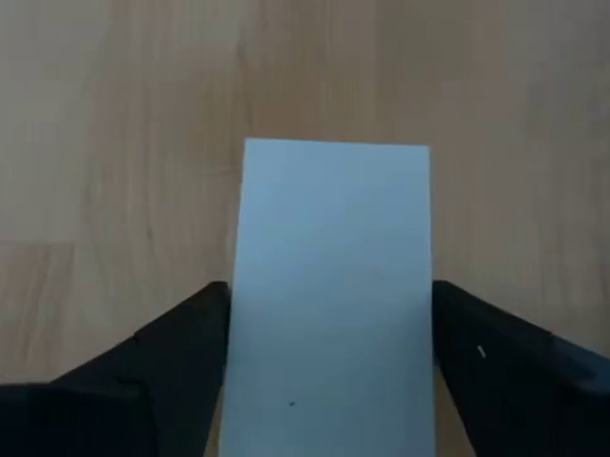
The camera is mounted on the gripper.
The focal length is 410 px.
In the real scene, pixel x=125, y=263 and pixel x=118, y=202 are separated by 0.7 in, point to point.
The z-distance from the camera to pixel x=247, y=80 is 5.0 in.
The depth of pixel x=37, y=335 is 4.4 in.
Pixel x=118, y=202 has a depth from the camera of 4.7 in.
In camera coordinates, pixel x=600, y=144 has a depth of 5.0 in.
